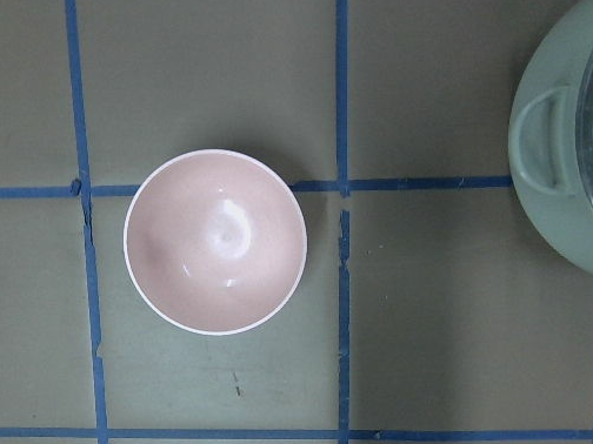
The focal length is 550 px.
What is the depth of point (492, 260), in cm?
49.6
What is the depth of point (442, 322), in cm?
50.8
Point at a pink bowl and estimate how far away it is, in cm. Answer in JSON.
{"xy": [215, 230], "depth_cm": 49.9}
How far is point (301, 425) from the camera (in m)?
0.534
